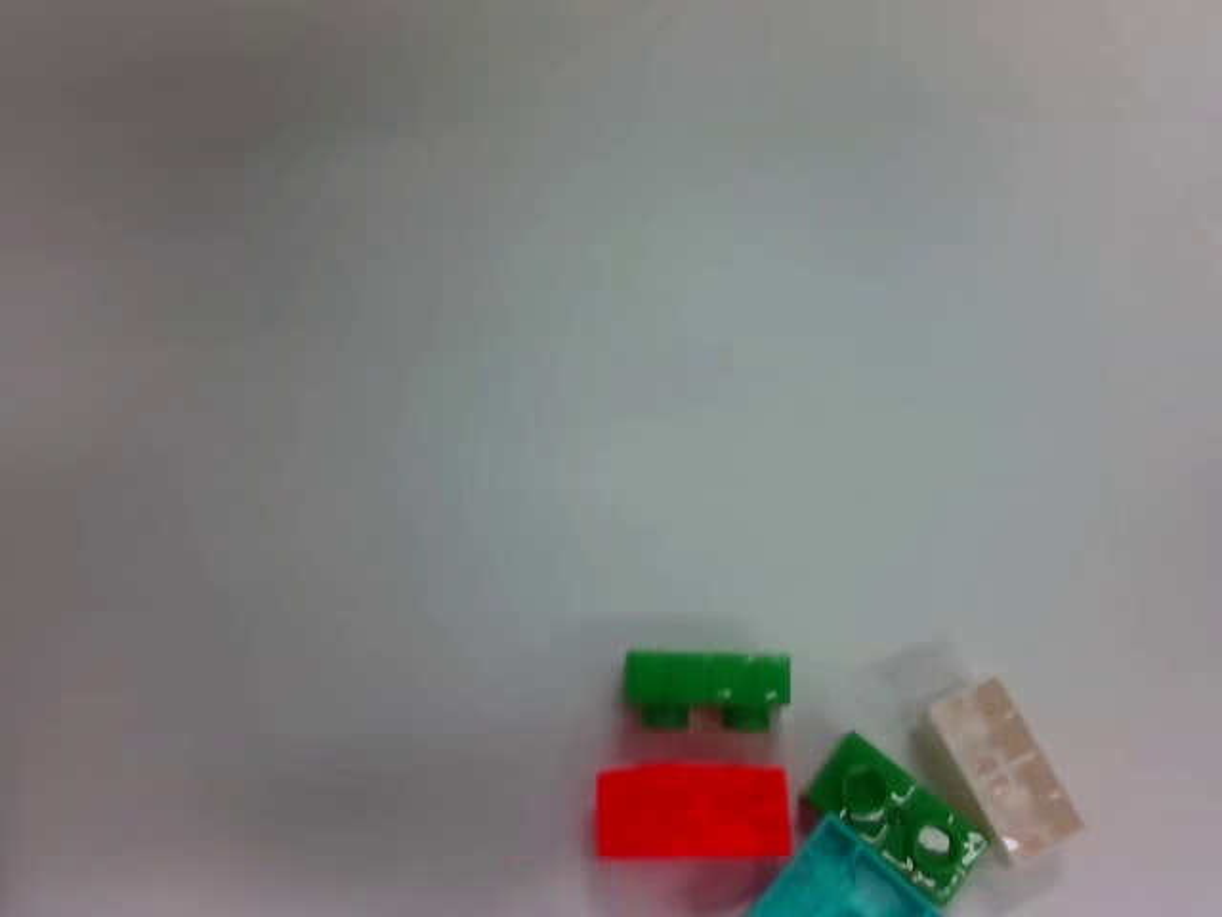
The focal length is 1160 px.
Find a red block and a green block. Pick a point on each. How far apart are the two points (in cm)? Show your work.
Red block: pixel (692, 812), depth ≈ 21.0 cm
Green block: pixel (707, 690), depth ≈ 21.8 cm
Offset across the image ≈ 2.1 cm
Depth offset = 21.8 - 21.0 = 0.8 cm
Distance = √(offset across the image² + depth offset²) = √(2.1² + 0.8²) = 2.2 cm
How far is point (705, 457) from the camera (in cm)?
24.9
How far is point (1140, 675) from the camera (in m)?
0.232
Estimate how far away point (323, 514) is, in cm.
24.7
